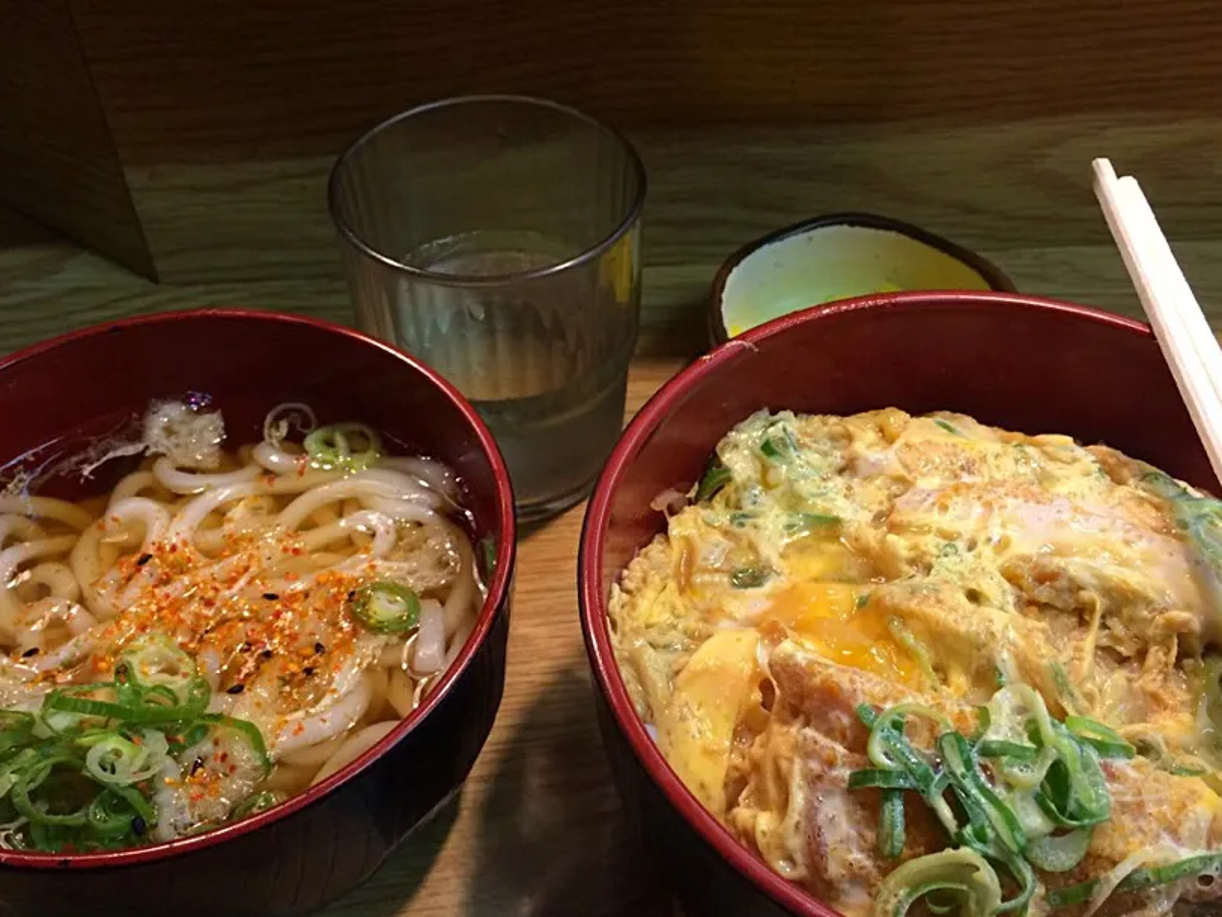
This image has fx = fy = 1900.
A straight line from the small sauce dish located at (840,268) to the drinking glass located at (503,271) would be 9.3 cm long.
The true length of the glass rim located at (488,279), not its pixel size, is 7.4 cm.
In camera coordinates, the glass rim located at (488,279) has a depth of 43.0 cm.
